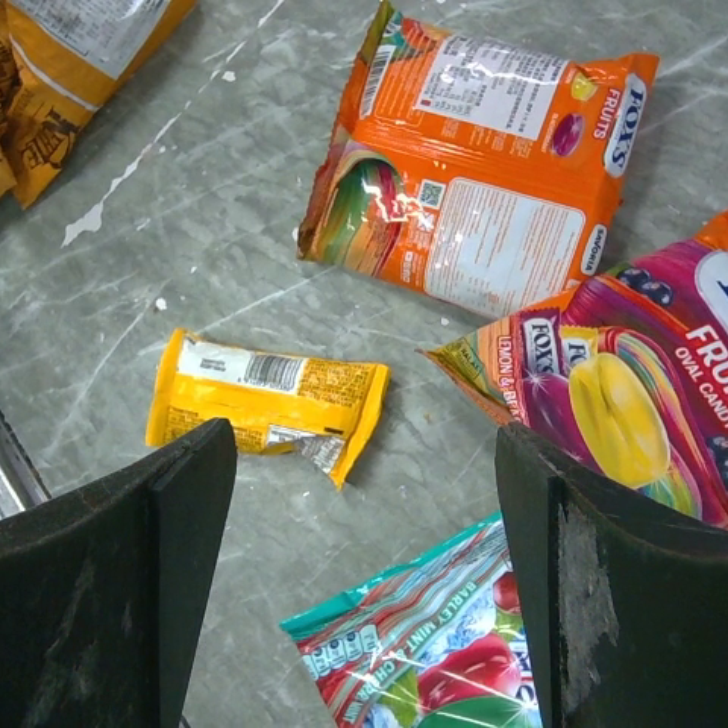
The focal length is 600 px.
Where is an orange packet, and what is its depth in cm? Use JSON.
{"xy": [469, 188], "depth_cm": 27.0}
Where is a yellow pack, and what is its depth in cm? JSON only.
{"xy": [287, 402], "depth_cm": 29.9}
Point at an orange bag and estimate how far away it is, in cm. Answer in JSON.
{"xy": [0, 82], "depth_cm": 35.3}
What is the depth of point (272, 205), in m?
0.34
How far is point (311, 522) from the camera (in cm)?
31.3
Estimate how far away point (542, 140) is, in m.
0.26
